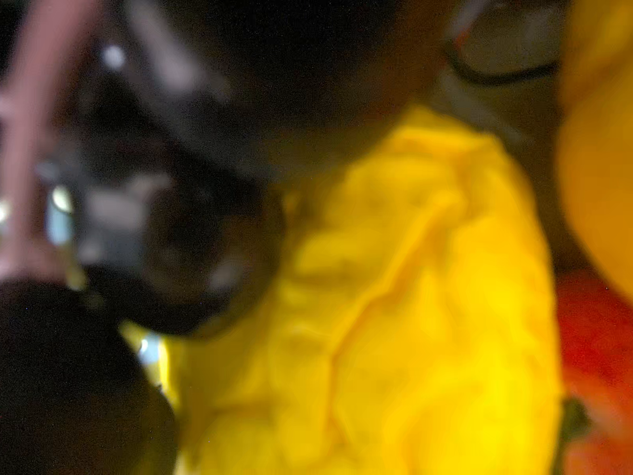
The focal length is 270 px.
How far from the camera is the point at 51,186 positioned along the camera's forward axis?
0.175 feet

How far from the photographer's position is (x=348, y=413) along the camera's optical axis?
0.160 feet

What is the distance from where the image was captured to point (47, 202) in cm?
5.6

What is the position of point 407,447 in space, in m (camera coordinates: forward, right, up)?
(0.048, 0.016, -0.035)

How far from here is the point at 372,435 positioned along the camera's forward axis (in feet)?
0.157

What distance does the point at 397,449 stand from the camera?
4.8cm

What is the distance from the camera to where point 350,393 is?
0.161ft

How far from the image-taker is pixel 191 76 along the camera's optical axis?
0.032 m

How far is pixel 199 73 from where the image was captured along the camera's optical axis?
0.032 m

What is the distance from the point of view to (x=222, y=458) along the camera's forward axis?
54 millimetres
